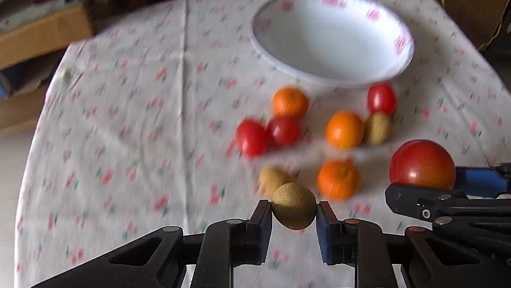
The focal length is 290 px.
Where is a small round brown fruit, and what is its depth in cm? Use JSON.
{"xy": [293, 200], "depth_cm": 14.6}
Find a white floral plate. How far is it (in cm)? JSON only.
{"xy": [323, 37], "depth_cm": 34.1}
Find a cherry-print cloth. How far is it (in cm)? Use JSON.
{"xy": [134, 151], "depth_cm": 23.9}
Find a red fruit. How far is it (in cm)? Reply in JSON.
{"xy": [419, 163], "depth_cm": 16.1}
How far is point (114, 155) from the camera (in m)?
0.23
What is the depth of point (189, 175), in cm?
23.2
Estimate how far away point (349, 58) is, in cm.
32.5
